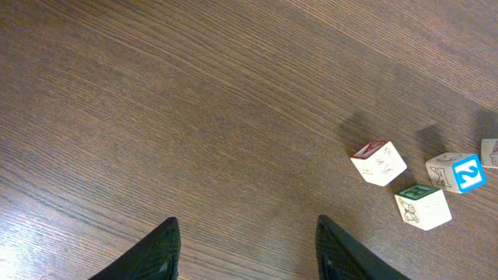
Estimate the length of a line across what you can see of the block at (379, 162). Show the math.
True span ≈ 4.0 cm
Opposite edges: (361, 175), (396, 151)
Span in the image = √((396 - 361)² + (175 - 151)²) = 42 px
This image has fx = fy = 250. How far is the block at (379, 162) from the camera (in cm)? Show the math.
Distance = focal length × true span / span in the image = 250 × 4.0 / 42 = 23.8 cm
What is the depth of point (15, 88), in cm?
22.3
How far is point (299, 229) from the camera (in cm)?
25.0
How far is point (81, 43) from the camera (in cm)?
22.9
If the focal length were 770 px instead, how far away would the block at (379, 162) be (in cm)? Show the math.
Distance = focal length × true span / span in the image = 770 × 4.0 / 42 = 73.3 cm
